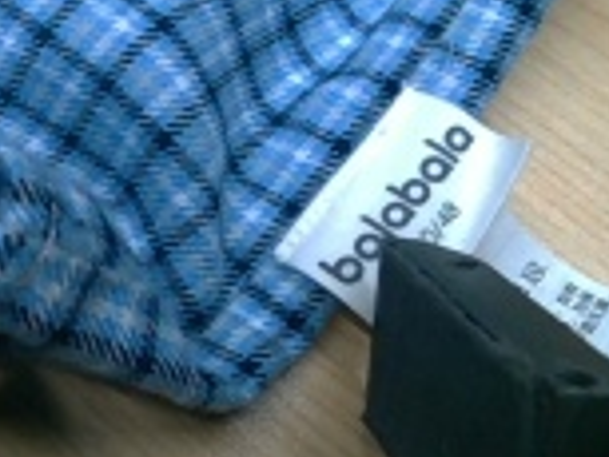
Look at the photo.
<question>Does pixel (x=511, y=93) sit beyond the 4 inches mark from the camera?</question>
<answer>yes</answer>
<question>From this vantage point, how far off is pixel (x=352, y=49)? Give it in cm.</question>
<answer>approx. 13.5 centimeters</answer>
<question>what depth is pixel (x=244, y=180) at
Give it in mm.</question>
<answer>approx. 121 millimeters</answer>
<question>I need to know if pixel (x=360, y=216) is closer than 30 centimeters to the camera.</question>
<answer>yes</answer>
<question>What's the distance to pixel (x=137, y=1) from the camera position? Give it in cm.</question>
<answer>approx. 11.1 centimeters</answer>
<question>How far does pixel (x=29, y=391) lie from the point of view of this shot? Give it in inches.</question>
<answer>approx. 4.2 inches</answer>
